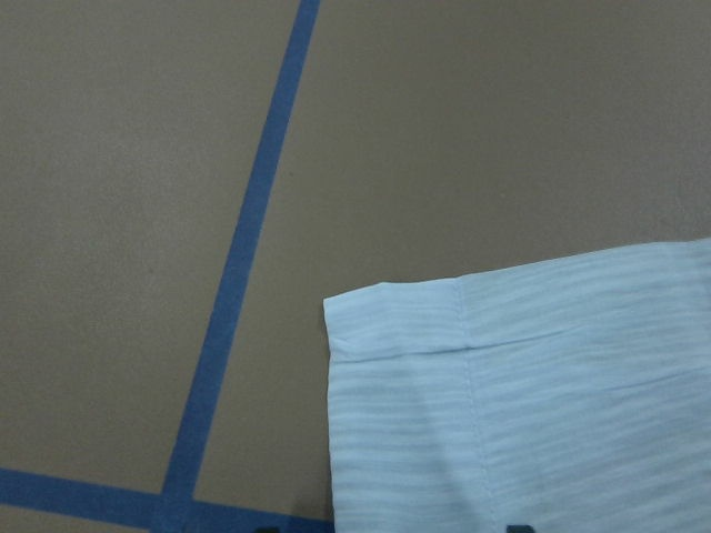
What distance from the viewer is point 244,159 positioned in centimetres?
21.4

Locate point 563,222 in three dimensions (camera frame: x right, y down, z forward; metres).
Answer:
(0.080, -0.018, 0.198)

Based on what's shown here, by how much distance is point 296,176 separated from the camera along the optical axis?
8.25 inches

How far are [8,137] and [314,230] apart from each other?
14.2 centimetres

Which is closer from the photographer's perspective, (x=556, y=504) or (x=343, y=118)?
(x=556, y=504)

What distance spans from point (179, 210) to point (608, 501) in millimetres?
179

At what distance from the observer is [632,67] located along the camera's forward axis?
0.23m

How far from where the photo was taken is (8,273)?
7.57 inches

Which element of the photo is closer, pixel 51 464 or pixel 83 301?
pixel 51 464

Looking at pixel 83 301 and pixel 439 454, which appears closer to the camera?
pixel 439 454

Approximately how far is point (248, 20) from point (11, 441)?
0.20 metres

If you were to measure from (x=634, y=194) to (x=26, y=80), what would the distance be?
269 millimetres

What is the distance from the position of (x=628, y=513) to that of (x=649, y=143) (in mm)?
145

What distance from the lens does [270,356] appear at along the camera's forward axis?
17.7 centimetres

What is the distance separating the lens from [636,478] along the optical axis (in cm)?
15.6

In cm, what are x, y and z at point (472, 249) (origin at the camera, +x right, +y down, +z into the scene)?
(4.4, -0.8, 19.4)

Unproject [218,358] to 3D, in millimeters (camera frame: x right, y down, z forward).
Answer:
(-47, 30, 177)

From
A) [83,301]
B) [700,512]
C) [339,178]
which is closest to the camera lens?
[700,512]

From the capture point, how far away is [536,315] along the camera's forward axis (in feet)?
0.59

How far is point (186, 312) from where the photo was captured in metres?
0.18

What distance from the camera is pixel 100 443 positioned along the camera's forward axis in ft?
0.54

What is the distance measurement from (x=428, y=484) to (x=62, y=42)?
0.25 m

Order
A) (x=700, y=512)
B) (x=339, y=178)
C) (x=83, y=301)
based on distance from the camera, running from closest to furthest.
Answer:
(x=700, y=512) < (x=83, y=301) < (x=339, y=178)
